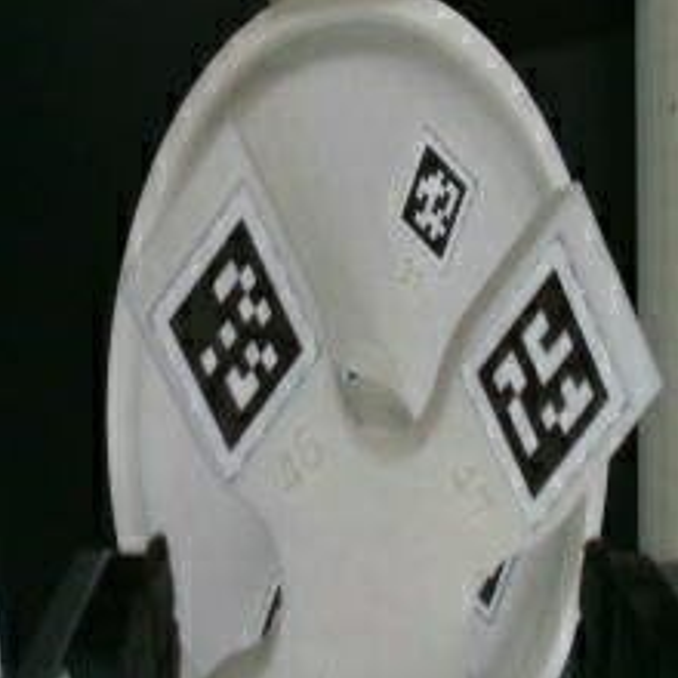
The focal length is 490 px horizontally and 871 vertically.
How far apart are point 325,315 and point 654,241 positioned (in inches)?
5.20

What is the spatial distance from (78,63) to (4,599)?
5.43 inches

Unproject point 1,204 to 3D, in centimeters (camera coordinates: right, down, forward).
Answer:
(-14.3, -3.2, 20.8)

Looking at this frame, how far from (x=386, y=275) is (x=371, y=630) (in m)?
0.116

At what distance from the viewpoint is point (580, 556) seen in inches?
8.07

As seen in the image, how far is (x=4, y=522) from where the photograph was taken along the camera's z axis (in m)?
0.217

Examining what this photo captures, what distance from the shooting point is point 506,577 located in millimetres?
211

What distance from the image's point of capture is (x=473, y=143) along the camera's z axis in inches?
7.96

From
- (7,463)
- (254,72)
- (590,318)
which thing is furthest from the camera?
(7,463)

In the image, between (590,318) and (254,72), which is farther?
(254,72)

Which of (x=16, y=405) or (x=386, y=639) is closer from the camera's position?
(x=386, y=639)

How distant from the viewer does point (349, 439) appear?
10.2cm

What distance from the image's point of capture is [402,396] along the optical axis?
0.208m

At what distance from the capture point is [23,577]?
219 mm

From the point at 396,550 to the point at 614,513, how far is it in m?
0.160

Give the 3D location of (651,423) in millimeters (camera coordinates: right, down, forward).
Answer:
(124, 19, 193)

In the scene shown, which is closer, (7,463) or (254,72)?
(254,72)

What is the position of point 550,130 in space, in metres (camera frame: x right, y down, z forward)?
(0.089, -0.049, 0.205)

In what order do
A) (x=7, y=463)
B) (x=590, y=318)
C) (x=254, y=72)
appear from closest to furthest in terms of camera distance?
(x=590, y=318), (x=254, y=72), (x=7, y=463)

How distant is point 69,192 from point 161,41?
0.175 ft

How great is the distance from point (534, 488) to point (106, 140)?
18.5cm

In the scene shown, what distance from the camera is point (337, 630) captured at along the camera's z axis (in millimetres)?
102

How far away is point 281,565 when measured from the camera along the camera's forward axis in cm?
10.3
